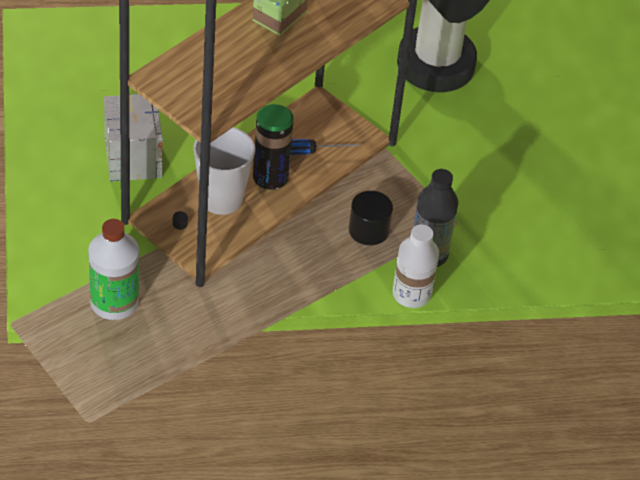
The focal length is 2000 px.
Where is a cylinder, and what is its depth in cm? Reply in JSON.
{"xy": [370, 217], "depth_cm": 284.8}
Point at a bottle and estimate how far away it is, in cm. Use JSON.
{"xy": [416, 268], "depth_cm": 275.2}
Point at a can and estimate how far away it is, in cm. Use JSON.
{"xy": [272, 146], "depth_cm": 285.3}
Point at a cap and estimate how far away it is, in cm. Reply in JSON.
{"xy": [180, 220], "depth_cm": 285.9}
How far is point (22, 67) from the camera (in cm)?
306.7
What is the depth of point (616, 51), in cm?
318.2
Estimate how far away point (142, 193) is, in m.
2.920
